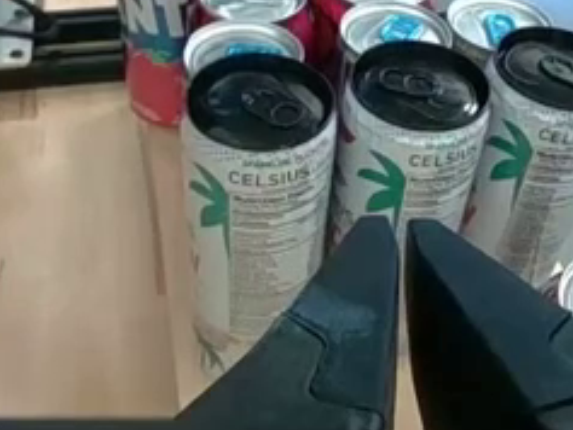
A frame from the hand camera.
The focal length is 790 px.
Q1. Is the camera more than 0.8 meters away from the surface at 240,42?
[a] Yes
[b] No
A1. [b] No

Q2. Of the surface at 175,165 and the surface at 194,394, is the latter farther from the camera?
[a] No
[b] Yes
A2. [a] No

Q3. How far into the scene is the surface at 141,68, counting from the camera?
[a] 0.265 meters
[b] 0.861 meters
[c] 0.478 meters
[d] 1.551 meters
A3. [c] 0.478 meters

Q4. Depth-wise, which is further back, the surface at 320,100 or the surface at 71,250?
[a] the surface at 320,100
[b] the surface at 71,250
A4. [b] the surface at 71,250

